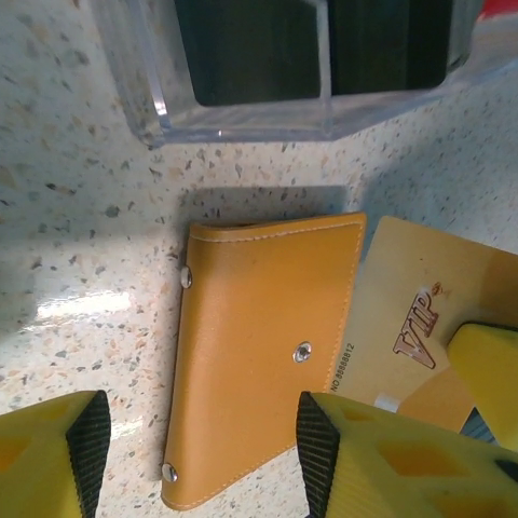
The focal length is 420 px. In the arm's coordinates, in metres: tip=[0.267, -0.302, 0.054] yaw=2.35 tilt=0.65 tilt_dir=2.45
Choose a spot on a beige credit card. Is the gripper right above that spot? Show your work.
Beige credit card: at (428, 281)
Where the gripper would land: (119, 330)
Gap right in the picture ≈ 0.107 m
Gap up in the picture ≈ -0.001 m
Picture right, in the arm's axes = (cos(yaw), sin(yaw)) = (cos(2.35), sin(2.35)) = (-0.703, 0.711)
Picture up, in the arm's axes = (-sin(yaw), cos(yaw)) = (-0.711, -0.703)
Move = gap right * picture right + gap up * picture up = 0.107 * (-0.703, 0.711) + (-0.001) * (-0.711, -0.703) = (-0.075, 0.077) m
Goal = tip + move = (0.267, -0.302) + (-0.075, 0.077) = (0.192, -0.225) m
Distance to move = sqrt((-0.075)^2 + 0.077^2) = 0.107 m
Lined up (within 0.02 m)? 0.107 >= 0.02, so no
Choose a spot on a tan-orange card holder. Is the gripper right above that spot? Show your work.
Tan-orange card holder: at (268, 286)
Where the gripper would land: (119, 330)
Gap right in the picture ≈ 0.046 m
Gap up in the picture ≈ 0.007 m
Picture right, in the arm's axes = (cos(yaw), sin(yaw)) = (cos(2.35), sin(2.35)) = (-0.703, 0.711)
Picture up, in the arm's axes = (-sin(yaw), cos(yaw)) = (-0.711, -0.703)
Move = gap right * picture right + gap up * picture up = 0.046 * (-0.703, 0.711) + 0.007 * (-0.711, -0.703) = (-0.037, 0.028) m
Goal = tip + move = (0.267, -0.302) + (-0.037, 0.028) = (0.230, -0.274) m
Distance to move = sqrt((-0.037)^2 + 0.028^2) = 0.046 m
Lined up (within 0.02 m)? 0.046 >= 0.02, so no
